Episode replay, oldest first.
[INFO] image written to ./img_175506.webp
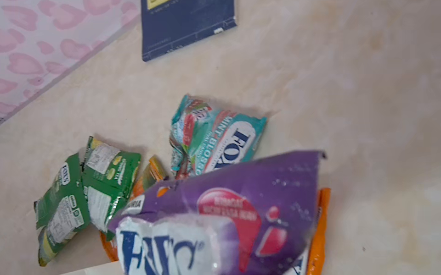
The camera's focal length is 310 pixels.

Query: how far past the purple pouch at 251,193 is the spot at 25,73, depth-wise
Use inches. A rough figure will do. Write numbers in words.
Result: twenty-five inches
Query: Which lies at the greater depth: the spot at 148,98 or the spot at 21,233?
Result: the spot at 21,233
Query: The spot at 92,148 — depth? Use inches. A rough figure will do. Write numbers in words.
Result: twenty-one inches
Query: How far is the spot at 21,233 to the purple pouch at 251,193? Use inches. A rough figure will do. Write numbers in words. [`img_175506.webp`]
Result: twenty-nine inches
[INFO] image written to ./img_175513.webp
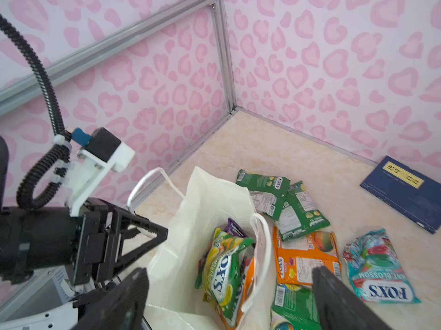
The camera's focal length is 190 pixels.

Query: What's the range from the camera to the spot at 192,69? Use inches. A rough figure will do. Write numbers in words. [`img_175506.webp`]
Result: twenty inches
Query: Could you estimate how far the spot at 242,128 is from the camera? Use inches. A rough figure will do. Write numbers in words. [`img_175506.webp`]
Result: fifteen inches
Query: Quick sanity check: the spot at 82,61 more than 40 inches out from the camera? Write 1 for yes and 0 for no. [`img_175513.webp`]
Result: 0
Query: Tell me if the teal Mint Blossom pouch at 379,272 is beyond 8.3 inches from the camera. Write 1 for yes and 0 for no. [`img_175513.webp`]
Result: 1
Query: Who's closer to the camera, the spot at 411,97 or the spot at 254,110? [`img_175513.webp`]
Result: the spot at 411,97
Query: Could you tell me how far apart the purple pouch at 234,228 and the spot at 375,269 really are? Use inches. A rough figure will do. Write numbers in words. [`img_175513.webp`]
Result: twelve inches
